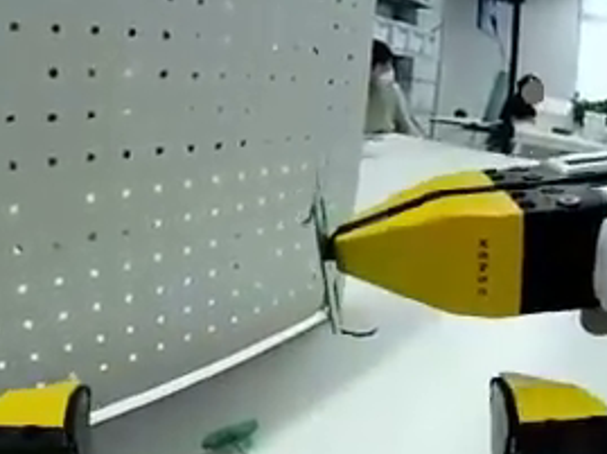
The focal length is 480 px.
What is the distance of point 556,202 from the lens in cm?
9.9

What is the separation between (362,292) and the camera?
60.2cm

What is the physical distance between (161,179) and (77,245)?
7.4 centimetres

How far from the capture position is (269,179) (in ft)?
1.309

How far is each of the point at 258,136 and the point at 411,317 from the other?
0.973ft

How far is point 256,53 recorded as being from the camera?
1.133 ft

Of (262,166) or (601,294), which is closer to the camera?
(601,294)

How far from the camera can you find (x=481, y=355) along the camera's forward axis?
468 mm

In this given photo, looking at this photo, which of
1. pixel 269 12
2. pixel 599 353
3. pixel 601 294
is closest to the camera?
pixel 601 294

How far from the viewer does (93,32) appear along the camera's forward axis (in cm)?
24.7

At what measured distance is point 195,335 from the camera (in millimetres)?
384

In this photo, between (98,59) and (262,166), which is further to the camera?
(262,166)

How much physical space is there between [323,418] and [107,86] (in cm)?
29.6

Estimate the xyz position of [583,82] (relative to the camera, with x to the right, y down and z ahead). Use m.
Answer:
(3.343, -1.592, 4.773)

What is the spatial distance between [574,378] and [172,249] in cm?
40.9

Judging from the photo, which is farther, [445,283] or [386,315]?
[386,315]

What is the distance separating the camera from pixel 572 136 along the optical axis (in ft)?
10.364

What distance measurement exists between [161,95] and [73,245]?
4.44 inches

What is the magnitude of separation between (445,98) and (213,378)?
5411 mm

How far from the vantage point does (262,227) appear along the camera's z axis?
410mm

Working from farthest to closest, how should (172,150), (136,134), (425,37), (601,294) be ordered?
(425,37) > (172,150) > (136,134) > (601,294)

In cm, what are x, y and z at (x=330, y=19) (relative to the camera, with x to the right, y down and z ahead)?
(2.5, -18.5, 39.9)

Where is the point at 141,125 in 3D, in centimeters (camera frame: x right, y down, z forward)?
(-10.5, -6.4, 29.1)
